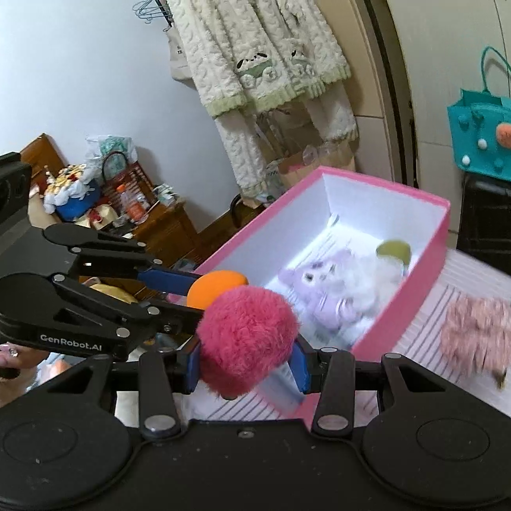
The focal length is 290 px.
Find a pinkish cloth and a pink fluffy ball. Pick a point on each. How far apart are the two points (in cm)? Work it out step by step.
Pinkish cloth: at (478, 334), depth ≈ 22.8 cm
Pink fluffy ball: at (249, 330), depth ≈ 12.3 cm
Gap across the image ≈ 24.3 cm
Depth gap = 22.8 - 12.3 = 10.5 cm
Total distance = √(gap across the image² + depth gap²) = √(24.3² + 10.5²) = 26.5 cm
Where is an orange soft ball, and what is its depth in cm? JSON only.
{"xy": [211, 284], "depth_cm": 19.7}
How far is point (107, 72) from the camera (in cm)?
101.4
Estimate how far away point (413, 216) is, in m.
0.324
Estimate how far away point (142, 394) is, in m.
0.070
